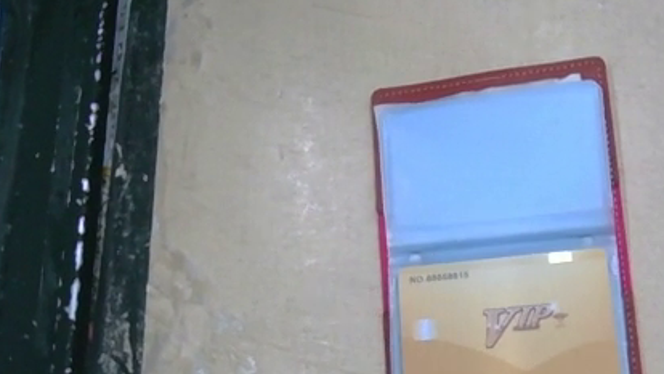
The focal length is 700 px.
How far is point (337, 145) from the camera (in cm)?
32.2
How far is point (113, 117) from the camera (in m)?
0.349
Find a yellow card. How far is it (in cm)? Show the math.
Pixel: (506, 318)
Edge pixels: (402, 332), (613, 315)
Size in the image = sqrt((613 - 402)^2 + (332 - 315)^2) = 212 px
Actual size ≈ 8.5 cm
Distance from the camera = focal length * actual size / size in the image = 700 * 8.5 / 212 = 28.1 cm
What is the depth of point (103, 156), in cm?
34.6
